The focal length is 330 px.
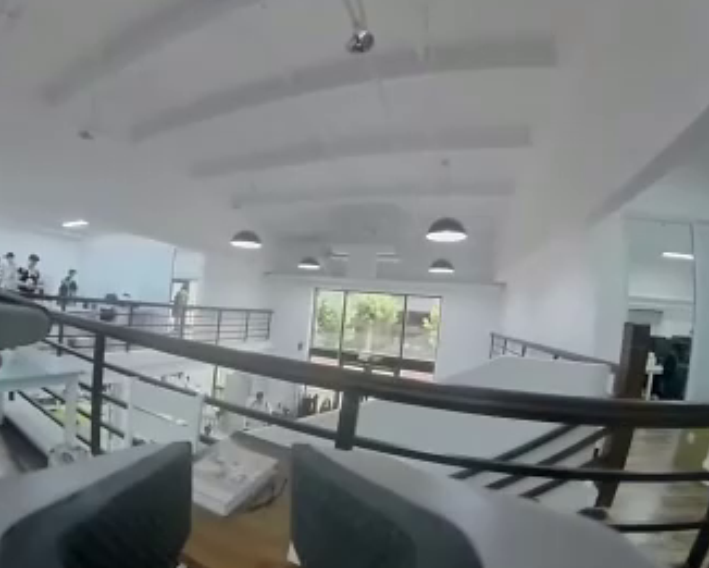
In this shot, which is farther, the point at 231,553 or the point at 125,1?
the point at 125,1

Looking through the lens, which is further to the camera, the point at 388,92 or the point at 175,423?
the point at 388,92

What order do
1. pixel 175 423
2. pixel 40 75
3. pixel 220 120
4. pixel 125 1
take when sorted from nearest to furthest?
1. pixel 175 423
2. pixel 125 1
3. pixel 40 75
4. pixel 220 120

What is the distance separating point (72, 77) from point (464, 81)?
4.721 m

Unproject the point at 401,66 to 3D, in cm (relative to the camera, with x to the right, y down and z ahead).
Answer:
(64.3, -236.0, 337.7)

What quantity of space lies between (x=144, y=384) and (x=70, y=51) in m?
3.817

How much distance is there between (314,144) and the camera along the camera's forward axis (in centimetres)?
514.5

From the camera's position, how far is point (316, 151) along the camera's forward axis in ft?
16.966

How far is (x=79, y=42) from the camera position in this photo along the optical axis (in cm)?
214.1

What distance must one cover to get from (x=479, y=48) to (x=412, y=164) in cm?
246.7

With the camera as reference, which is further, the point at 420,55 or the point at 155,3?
the point at 420,55

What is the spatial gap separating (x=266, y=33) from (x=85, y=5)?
5.922 ft

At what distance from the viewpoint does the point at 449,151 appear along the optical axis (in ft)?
15.851

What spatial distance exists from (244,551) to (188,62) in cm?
426.5

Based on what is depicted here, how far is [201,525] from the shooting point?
56.8cm

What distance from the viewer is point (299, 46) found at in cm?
304.5

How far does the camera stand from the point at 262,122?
4418 millimetres

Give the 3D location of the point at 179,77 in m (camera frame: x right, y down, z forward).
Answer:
(-1.955, -2.584, 3.196)

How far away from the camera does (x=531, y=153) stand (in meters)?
4.792

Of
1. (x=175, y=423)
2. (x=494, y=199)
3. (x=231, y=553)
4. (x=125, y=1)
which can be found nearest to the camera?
(x=231, y=553)

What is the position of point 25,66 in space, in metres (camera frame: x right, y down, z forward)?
(-3.570, -2.680, 2.089)

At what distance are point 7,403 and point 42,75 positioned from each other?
12.775ft

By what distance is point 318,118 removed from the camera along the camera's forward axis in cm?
442.6
